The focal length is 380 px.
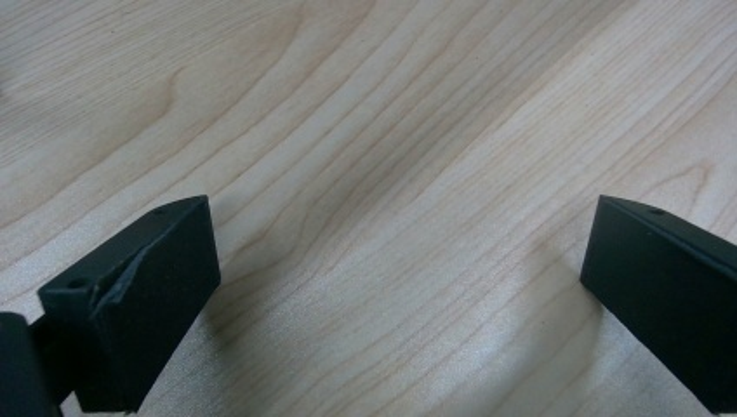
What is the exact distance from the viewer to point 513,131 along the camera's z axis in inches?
5.74

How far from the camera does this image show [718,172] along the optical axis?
140 mm

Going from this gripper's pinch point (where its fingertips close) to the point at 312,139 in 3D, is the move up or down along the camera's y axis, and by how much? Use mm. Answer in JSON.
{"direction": "up", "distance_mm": 28}

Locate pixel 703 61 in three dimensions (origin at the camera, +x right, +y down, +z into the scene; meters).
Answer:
(0.140, -0.062, 0.158)

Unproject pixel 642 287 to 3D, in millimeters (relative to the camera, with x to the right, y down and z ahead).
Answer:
(58, 17, 80)

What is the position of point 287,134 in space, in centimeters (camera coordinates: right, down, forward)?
(-3.1, -2.8, 14.4)

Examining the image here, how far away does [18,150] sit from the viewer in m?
0.139

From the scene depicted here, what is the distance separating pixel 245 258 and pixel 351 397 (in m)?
0.056

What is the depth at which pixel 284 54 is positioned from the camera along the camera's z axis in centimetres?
15.6

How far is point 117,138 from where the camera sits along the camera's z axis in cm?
14.2

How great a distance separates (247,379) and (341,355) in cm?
3.0

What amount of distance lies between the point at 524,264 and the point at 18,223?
17.5 centimetres

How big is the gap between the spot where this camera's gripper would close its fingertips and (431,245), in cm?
2.5

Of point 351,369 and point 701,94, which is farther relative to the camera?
point 701,94

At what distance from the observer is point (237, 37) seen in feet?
0.523

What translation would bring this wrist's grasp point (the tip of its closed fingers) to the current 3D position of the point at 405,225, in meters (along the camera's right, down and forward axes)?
(0.003, 0.004, 0.021)

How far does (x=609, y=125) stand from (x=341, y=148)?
0.105m

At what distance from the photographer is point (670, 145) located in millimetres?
144

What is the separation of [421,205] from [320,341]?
5.7 centimetres

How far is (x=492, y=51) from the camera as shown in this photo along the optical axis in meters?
0.158

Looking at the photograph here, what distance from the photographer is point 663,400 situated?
0.342 ft

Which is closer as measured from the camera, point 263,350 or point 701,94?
point 263,350

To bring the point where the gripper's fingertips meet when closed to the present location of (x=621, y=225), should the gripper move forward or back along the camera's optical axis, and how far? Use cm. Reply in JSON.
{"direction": "back", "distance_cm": 2.8}
